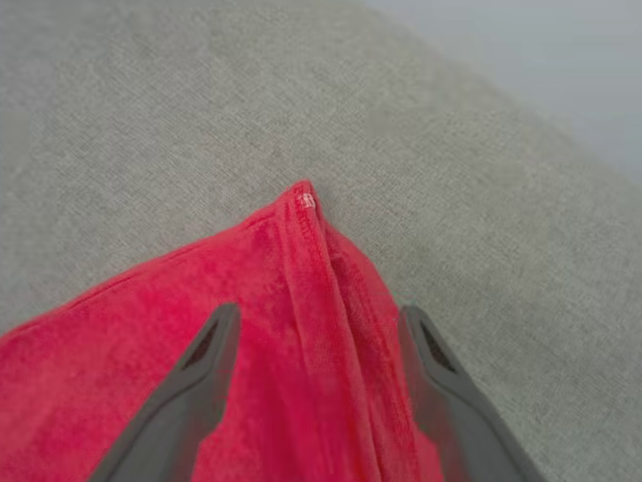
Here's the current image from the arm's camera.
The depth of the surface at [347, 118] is 0.234 m.
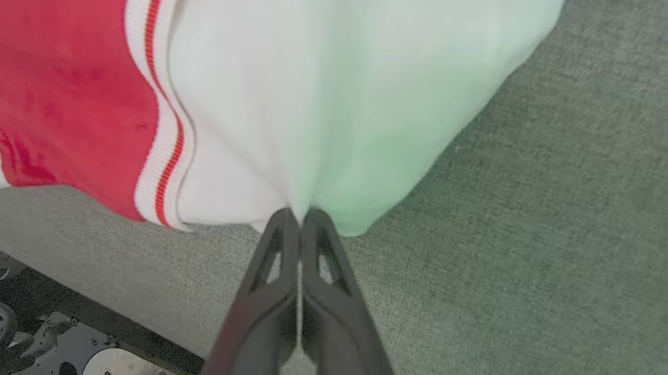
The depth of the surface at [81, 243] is 0.188 m.
